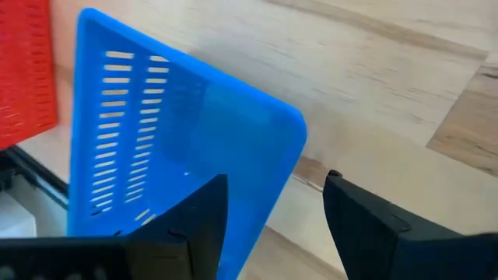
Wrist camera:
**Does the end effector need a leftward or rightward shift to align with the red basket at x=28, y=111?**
left

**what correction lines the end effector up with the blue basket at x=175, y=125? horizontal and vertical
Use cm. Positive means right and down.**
-6.5, -0.4

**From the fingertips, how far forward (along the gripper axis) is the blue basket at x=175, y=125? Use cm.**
7.1

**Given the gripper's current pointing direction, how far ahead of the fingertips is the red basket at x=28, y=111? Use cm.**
12.6

